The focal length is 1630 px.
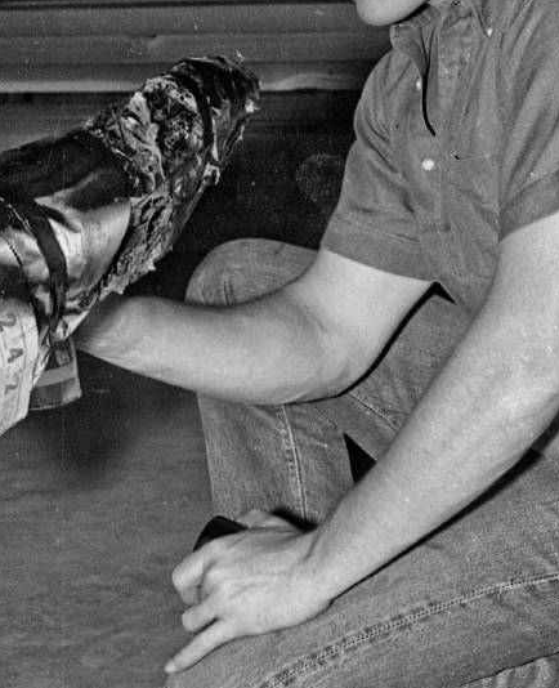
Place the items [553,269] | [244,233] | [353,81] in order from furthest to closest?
[244,233] → [353,81] → [553,269]

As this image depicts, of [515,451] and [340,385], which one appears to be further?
[340,385]

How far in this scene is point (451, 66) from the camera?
1442mm

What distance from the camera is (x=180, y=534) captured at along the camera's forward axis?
222 centimetres

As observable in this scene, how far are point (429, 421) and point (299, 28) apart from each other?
1.62m

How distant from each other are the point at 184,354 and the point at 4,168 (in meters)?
0.29

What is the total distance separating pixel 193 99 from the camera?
4.73 feet

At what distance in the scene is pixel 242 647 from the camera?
1.39 metres

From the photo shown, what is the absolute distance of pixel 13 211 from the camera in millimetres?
1283

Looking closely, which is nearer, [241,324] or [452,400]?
[452,400]

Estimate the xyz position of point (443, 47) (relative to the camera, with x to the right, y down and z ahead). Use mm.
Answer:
(147, -265, 1447)

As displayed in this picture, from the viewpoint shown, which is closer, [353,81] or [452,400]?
[452,400]

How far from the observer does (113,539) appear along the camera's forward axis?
2.20 meters

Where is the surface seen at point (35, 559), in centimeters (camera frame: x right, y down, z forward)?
(-32, 28, 212)

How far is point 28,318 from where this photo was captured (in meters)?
1.27

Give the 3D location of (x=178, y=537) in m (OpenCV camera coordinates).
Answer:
(-0.14, 0.26, 2.21)

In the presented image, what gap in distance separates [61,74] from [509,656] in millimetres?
1653

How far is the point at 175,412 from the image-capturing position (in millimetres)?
2776

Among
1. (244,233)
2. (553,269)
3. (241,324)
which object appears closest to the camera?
(553,269)

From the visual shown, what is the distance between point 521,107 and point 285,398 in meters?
0.42

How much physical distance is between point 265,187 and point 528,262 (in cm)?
190

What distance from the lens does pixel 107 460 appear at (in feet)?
8.31

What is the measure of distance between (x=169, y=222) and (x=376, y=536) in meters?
0.34
